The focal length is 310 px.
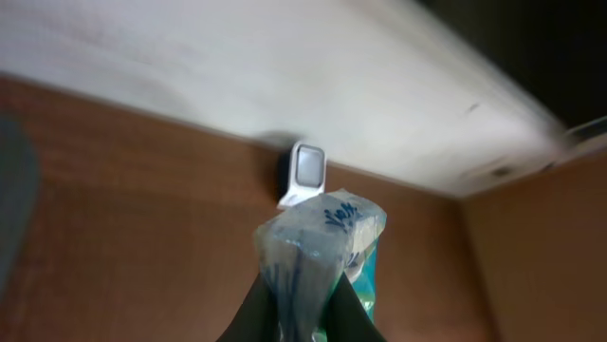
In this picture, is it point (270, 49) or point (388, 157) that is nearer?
point (270, 49)

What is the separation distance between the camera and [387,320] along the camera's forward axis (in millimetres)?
726

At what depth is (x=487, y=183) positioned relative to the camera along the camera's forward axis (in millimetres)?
1068

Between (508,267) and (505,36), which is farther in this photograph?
(508,267)

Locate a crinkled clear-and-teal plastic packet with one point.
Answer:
(326, 228)

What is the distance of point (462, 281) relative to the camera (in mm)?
1010

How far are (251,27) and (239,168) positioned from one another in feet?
0.99

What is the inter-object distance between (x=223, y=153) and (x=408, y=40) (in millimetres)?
395

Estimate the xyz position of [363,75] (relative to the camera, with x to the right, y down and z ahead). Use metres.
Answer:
(0.099, -0.161, 0.516)

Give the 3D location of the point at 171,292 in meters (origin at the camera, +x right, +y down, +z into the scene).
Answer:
(-0.204, 0.184, 0.467)

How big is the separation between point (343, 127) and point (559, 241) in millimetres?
796

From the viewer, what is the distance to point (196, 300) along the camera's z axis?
1.595ft

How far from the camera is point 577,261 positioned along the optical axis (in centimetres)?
88.0

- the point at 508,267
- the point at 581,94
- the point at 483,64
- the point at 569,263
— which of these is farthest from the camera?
the point at 508,267

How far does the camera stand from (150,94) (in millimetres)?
506

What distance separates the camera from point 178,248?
499mm

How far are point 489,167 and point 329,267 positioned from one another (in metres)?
1.02

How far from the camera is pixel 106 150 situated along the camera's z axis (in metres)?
0.49
